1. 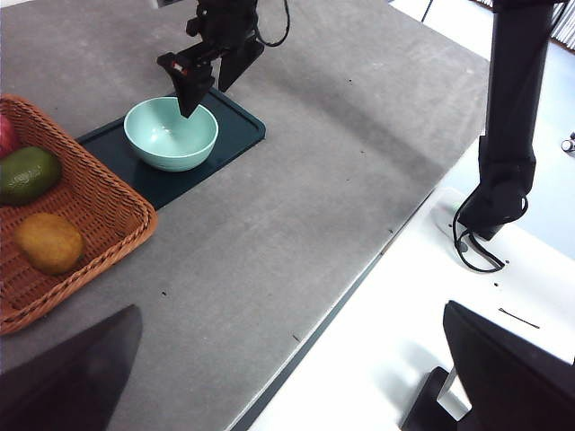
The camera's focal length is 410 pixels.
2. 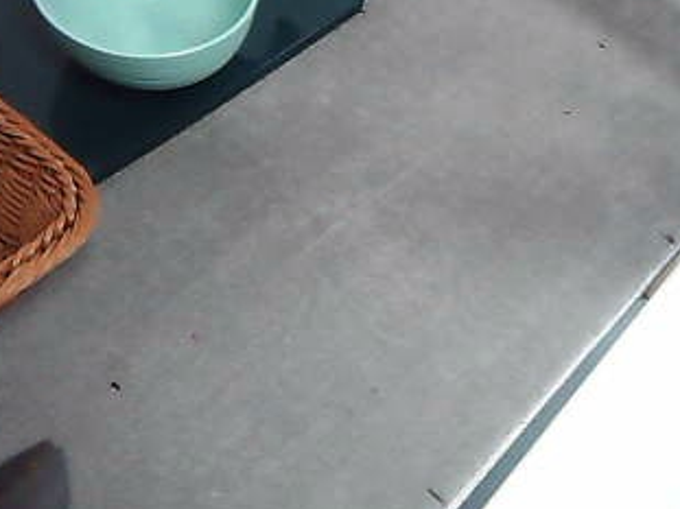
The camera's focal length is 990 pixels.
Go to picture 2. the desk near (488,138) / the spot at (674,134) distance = 128 mm
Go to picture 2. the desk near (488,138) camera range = 600 mm
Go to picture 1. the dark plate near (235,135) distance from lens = 645 mm
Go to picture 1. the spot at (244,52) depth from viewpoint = 549 mm
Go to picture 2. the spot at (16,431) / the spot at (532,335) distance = 255 mm
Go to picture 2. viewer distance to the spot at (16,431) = 463 mm
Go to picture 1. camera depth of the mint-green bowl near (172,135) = 607 mm
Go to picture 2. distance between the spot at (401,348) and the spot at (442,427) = 47 mm
